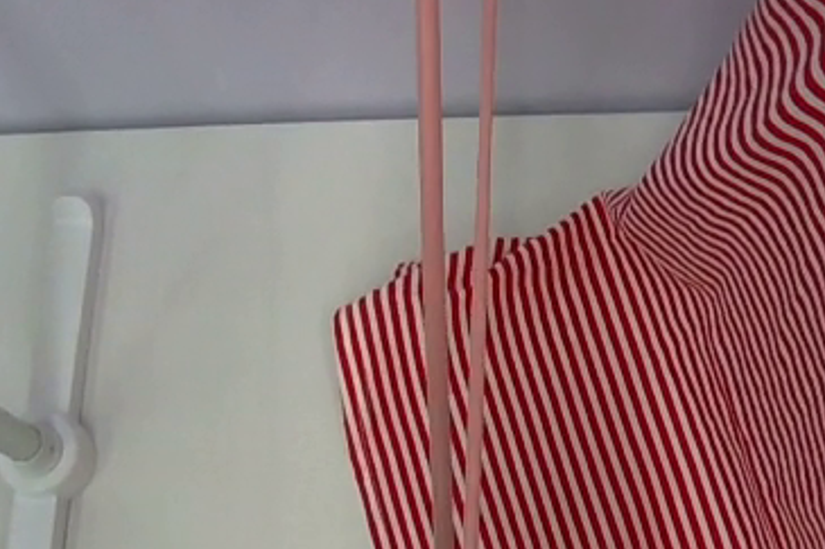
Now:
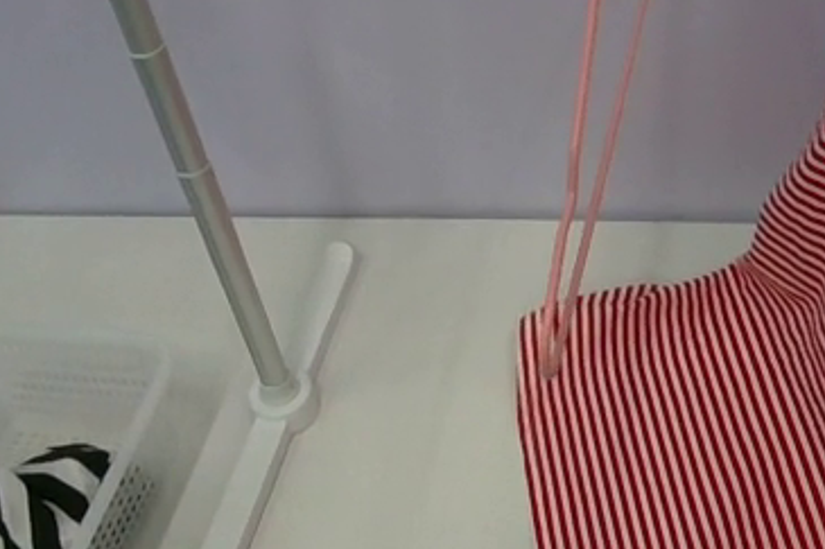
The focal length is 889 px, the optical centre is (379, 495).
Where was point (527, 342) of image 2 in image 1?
[347, 346]
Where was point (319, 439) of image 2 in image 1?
[106, 500]
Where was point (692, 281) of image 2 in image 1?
[548, 232]
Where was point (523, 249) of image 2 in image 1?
[327, 173]
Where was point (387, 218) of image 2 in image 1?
[130, 128]
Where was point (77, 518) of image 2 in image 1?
out of view
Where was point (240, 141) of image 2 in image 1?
out of view
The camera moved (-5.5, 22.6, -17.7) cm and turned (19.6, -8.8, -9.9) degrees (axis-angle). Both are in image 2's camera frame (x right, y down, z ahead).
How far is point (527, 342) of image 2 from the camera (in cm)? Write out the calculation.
Match in image 1: (347, 346)
Lens distortion: small
With the camera's turn undone = (347, 346) rotated by (-19.6, 8.8, 9.9) degrees = (485, 661)
Parallax in y = 661 − 342 = 319 px
Pixels from centre = 661 − 495 = 166 px
Depth = (focal length × move down − pixels from centre × move ahead) ÷ parallax = (889 × 22.6 − 166 × (-17.7)) ÷ 319 = (20091.4 − (-2938.2)) ÷ 319 = 23029.6 ÷ 319 = 72.2 cm
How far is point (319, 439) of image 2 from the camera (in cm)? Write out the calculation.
Match in image 1: (106, 500)
Lens distortion: small
With the camera's turn undone = (106, 500) rotated by (-19.6, 8.8, 9.9) degrees = (216, 773)
Parallax in y = 773 − 439 = 334 px
Pixels from centre = 773 − 495 = 278 px
Depth = (focal length × move down − pixels from centre × move ahead) ÷ parallax = (889 × 22.6 − 278 × (-17.7)) ÷ 334 = (20091.4 − (-4920.6)) ÷ 334 = 25012 ÷ 334 = 74.9 cm
